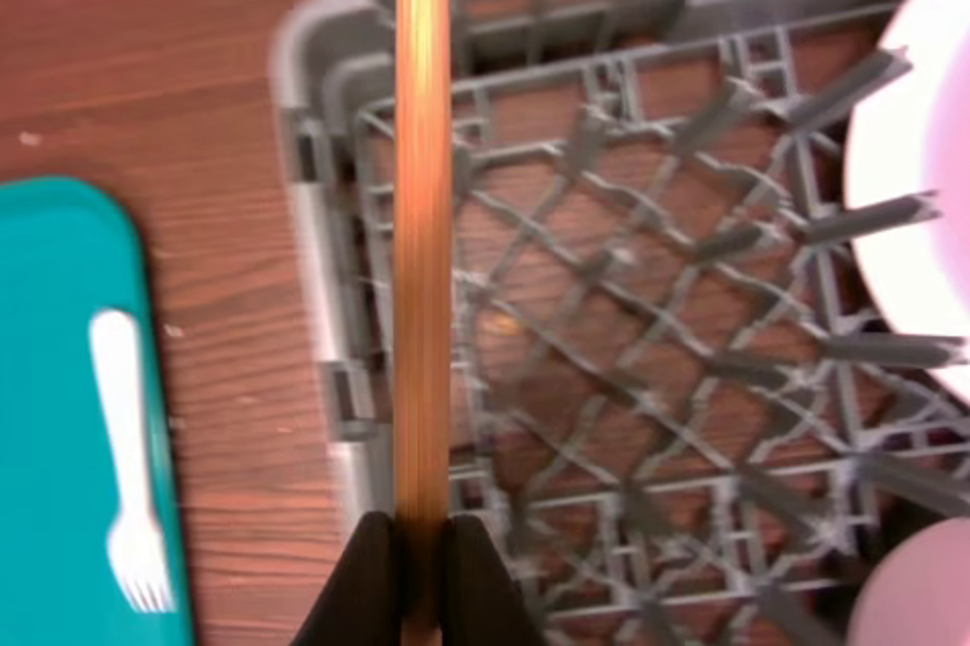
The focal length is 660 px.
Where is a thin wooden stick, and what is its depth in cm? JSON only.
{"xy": [420, 247], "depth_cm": 8.8}
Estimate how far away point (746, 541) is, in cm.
30.1
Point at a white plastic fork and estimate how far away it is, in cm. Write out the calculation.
Position in the image: (135, 539)
Endpoints: (107, 310), (145, 611)
Span in the image = √((145 - 107)² + (611 - 310)²) = 303 px
Actual span ≈ 16.0 cm
Distance from the camera = focal length · actual span / span in the image = 660 · 16.0 / 303 = 34.9 cm
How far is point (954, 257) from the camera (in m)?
0.253
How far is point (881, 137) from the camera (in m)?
0.260
